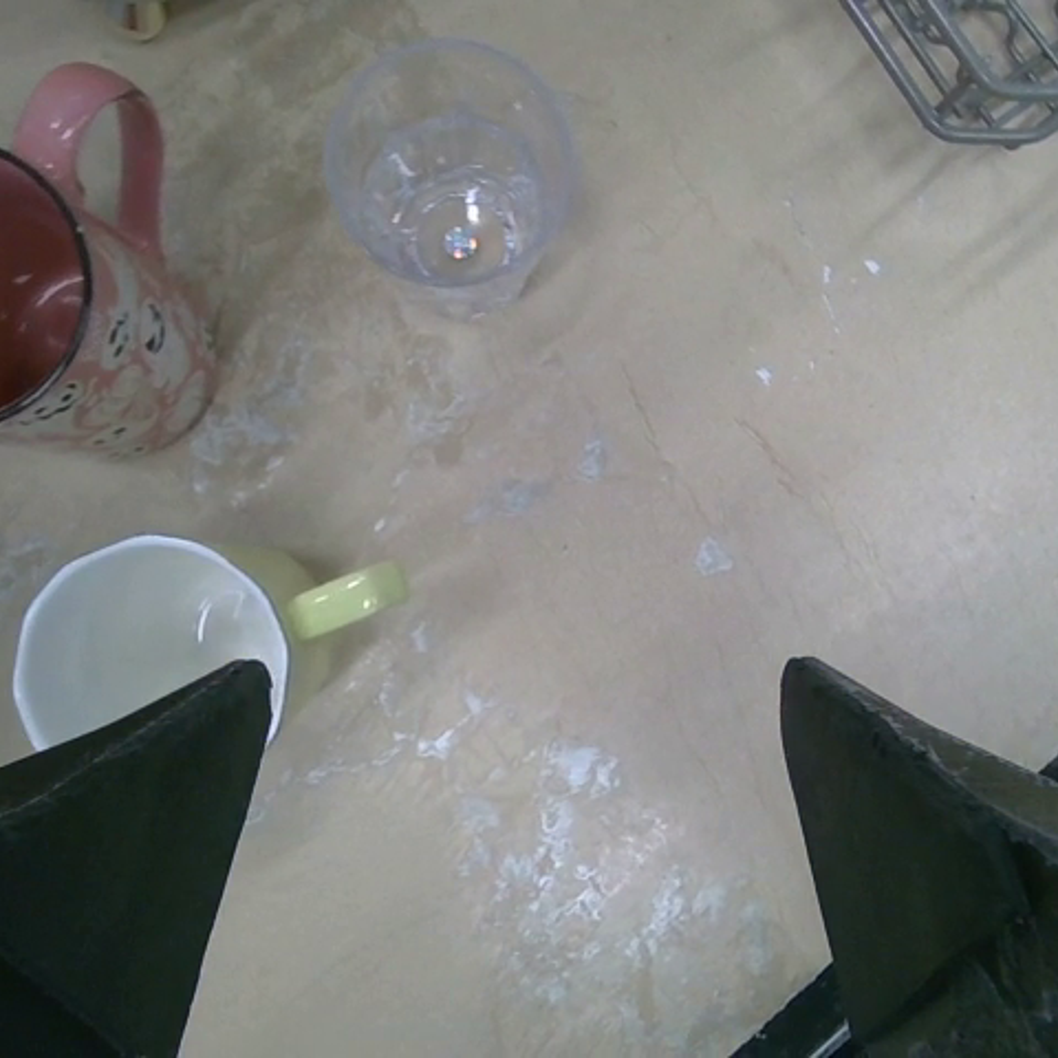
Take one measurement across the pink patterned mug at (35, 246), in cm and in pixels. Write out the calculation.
Actual size ≈ 10.9 cm
Opposite edges: (35, 89), (35, 444)
Size in the image = 444 − 89 = 355 px
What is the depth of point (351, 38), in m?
0.37
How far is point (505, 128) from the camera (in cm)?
37.6
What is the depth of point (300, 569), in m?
0.35
